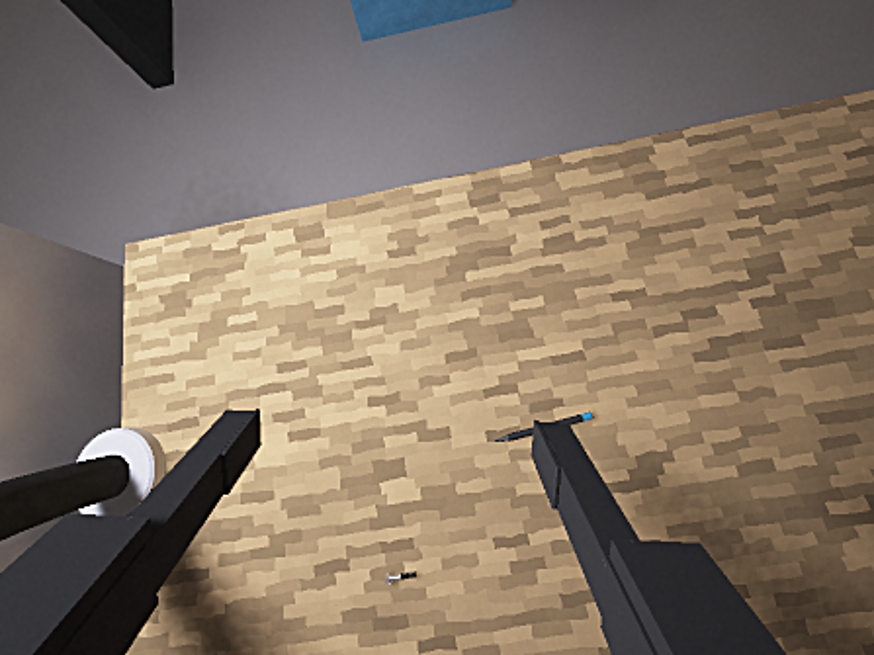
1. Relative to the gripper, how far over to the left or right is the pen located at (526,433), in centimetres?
That's 10.8 cm to the right.
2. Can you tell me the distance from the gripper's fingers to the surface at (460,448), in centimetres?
Distance is 27.4 cm.
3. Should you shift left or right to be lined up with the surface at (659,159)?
My answer: right.
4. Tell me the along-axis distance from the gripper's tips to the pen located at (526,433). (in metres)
0.220 m or so.
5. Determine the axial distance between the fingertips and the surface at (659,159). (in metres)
Close to 0.336 m.
